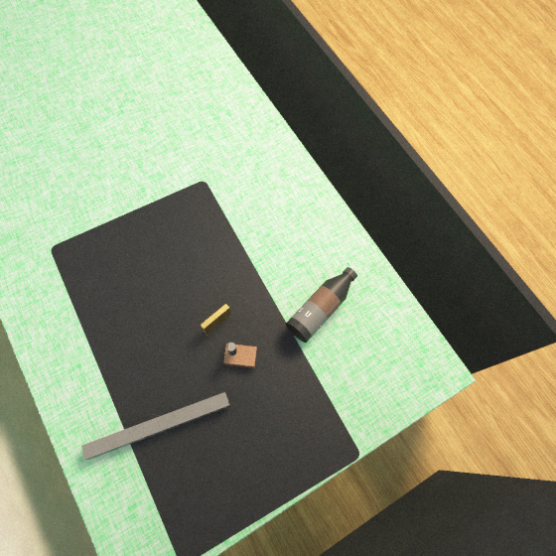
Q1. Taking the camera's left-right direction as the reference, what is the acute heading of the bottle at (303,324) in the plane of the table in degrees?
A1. ~48 degrees

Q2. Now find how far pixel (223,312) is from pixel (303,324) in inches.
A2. ~6.3 inches

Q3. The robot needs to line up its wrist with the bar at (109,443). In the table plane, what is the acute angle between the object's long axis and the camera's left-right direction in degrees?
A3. ~20 degrees

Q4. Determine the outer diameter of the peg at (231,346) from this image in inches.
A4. ~0.7 inches

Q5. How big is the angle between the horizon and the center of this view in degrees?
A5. ~69 degrees

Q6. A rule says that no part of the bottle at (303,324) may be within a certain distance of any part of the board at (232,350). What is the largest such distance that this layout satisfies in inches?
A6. ~2.9 inches

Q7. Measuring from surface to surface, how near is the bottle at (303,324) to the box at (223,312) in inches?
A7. ~4.5 inches

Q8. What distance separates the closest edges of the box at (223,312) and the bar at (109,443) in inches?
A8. ~4.9 inches

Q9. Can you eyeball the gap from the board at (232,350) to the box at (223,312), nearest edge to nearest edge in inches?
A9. ~1.7 inches

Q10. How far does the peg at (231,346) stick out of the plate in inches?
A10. ~1.8 inches

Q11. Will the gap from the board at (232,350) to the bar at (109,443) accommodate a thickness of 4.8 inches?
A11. No

